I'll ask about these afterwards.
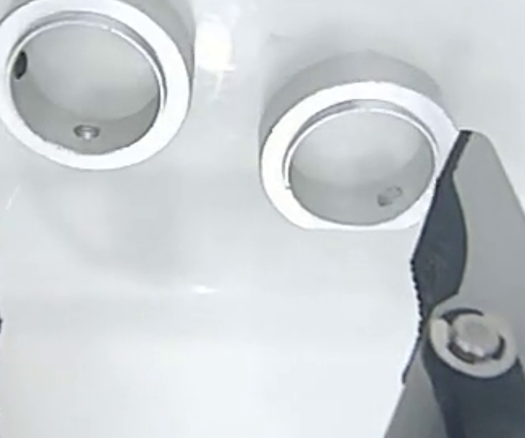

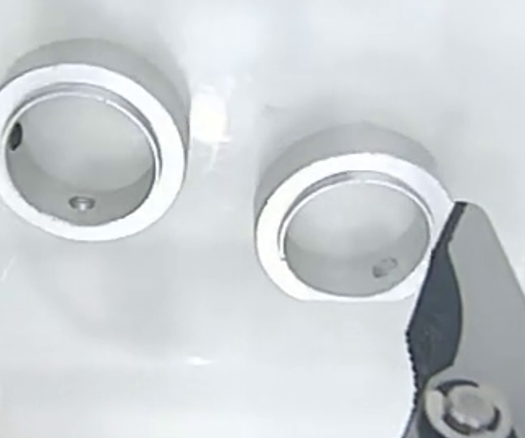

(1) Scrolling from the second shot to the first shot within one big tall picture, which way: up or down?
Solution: down
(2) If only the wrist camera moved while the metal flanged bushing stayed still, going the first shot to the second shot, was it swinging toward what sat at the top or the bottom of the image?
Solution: the top
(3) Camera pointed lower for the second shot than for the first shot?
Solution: no
